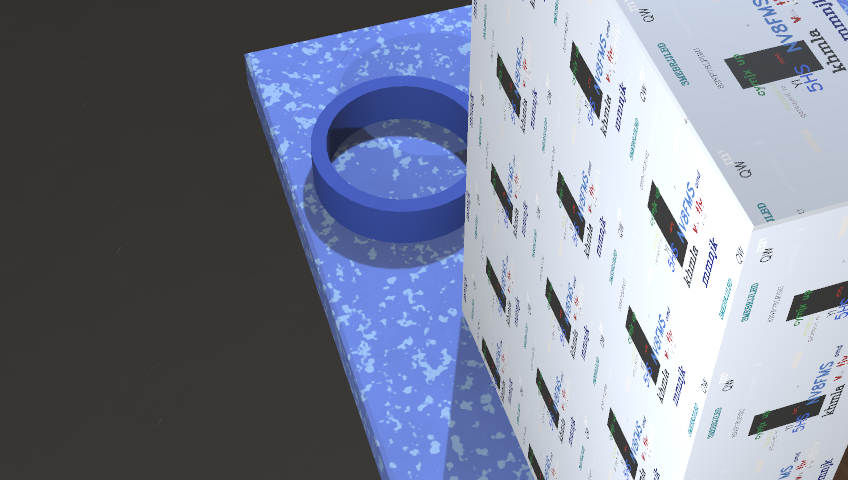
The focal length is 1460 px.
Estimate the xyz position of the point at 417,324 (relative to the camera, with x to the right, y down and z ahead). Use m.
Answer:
(-0.003, 0.040, 0.683)

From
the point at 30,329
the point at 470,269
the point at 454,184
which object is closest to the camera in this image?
the point at 470,269

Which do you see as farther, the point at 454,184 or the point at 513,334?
the point at 454,184

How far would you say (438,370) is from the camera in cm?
66.7

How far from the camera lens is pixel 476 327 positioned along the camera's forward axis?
664mm

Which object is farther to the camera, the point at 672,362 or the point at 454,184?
the point at 454,184

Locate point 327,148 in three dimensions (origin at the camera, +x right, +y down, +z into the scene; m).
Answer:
(-0.048, -0.046, 0.731)

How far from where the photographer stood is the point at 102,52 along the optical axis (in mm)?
2078

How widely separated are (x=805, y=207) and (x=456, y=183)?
0.362 meters

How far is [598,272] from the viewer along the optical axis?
18.54 inches

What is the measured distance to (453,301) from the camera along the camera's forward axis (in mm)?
691

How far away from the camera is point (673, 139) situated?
382mm

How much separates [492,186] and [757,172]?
0.221 metres

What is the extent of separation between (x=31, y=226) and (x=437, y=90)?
4.086 ft

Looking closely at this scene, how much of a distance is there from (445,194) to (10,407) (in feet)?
3.748

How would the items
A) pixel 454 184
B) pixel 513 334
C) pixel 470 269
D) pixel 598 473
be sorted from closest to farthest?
pixel 598 473 → pixel 513 334 → pixel 470 269 → pixel 454 184

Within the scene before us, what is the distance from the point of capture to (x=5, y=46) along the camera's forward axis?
208.6 cm

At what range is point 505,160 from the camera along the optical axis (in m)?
0.545

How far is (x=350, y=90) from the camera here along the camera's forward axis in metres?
0.745

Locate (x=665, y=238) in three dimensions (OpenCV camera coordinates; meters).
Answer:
(0.067, 0.000, 0.405)

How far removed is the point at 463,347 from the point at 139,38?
1522 millimetres

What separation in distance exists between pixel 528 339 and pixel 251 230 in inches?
52.08
